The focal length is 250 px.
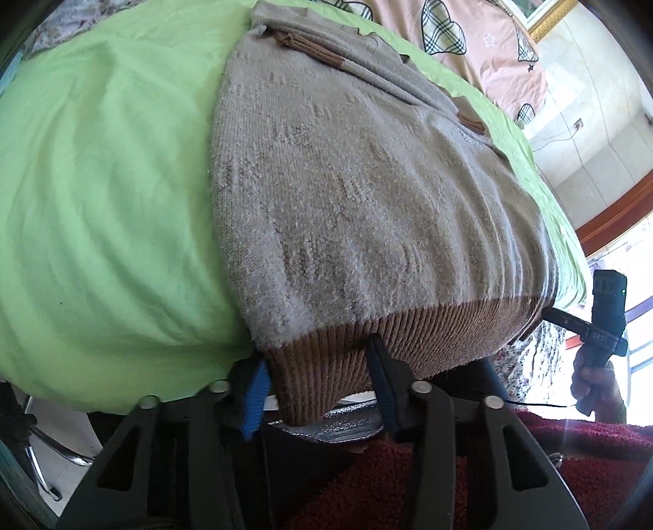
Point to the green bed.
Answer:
(102, 195)

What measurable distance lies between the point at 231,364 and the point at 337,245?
71 mm

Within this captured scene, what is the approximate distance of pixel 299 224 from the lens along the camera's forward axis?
0.110 m

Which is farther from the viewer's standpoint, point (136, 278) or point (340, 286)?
point (340, 286)

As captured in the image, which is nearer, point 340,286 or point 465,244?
point 340,286

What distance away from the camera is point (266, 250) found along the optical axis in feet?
0.336

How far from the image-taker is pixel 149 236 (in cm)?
8.2

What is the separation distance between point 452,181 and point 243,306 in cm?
19.5

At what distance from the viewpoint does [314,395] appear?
4.55 inches

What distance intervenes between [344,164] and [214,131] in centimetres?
7.4

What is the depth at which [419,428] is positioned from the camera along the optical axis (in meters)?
0.062

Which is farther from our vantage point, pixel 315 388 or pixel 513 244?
pixel 513 244

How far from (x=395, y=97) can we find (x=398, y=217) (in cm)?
22.0

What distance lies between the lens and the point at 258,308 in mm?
97

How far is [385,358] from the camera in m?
0.097

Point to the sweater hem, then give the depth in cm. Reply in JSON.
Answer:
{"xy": [408, 338], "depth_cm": 13.4}

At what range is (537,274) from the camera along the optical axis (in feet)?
0.783

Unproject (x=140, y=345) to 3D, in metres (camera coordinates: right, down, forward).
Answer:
(-0.073, 0.028, 0.079)

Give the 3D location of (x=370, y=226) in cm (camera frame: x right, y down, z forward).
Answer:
(2.5, -2.5, 12.5)
